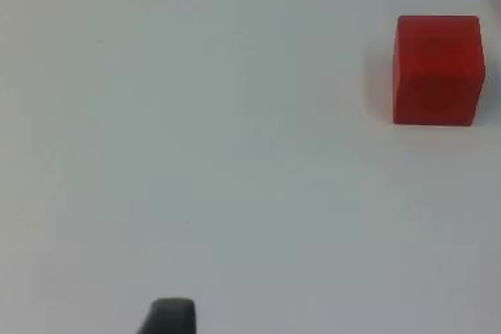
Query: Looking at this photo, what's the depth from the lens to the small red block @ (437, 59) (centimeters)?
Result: It's about 47.4 cm away.
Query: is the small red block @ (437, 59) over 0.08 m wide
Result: No.
